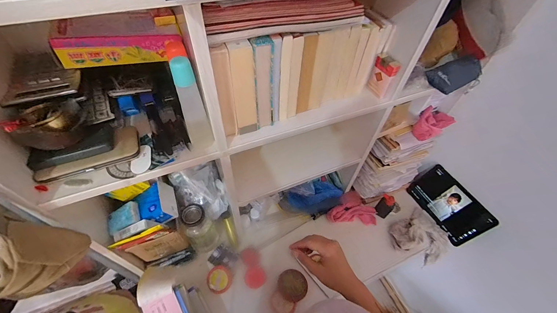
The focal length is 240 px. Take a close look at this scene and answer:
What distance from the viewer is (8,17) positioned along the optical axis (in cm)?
21.0

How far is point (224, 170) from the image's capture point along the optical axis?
505 mm

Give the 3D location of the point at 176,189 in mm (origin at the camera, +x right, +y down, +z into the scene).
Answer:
(-288, 94, 683)

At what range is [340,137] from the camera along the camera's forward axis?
75.3 cm

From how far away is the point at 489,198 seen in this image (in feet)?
2.603

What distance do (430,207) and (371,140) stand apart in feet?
1.343

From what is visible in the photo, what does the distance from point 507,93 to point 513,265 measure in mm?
655

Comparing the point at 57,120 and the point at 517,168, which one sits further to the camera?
the point at 517,168

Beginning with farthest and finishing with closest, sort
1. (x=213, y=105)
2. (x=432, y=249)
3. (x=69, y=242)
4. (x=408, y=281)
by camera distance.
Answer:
(x=408, y=281)
(x=432, y=249)
(x=69, y=242)
(x=213, y=105)

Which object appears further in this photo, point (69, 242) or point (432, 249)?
point (432, 249)

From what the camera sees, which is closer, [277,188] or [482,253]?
[277,188]

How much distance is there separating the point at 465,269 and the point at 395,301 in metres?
0.458

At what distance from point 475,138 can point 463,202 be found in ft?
0.710

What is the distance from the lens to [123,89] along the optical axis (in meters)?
0.465

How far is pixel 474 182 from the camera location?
80.1 cm

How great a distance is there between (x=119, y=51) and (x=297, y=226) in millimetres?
688

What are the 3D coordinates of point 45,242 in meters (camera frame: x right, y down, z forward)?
(-0.363, 0.134, 0.377)

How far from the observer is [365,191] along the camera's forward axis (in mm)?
877

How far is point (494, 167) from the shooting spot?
72.2 centimetres

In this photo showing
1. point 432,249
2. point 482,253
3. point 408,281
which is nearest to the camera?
point 432,249

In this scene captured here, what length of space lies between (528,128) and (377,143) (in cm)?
33.3

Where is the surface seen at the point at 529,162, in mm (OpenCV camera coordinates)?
(640, 15, 619)

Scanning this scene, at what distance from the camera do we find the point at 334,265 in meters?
0.426
